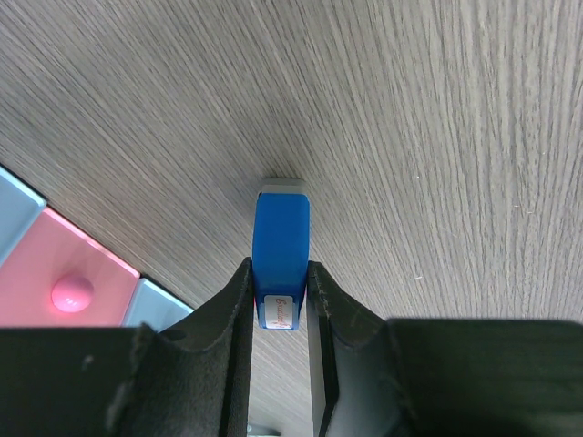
If you measured from the camera, would the blue block or the blue bin located at (158, 311) be closer?
A. the blue block
B. the blue bin
A. the blue block
distance camera the pink bin located at (56, 264)
A. 105 millimeters
B. 186 millimeters
C. 59 millimeters
D. 34 millimeters
B. 186 millimeters
Teleop here, how wide is the blue block so I can set the jaws? Give it in mm. A rough figure will do.
20 millimeters
How far is the pink bin located at (56, 264) located from the blue block located at (282, 238)?
A. 538 millimeters
B. 1073 millimeters
C. 135 millimeters
D. 270 millimeters
C. 135 millimeters
How long is the blue block physically?
A. 64 millimeters
B. 94 millimeters
A. 64 millimeters
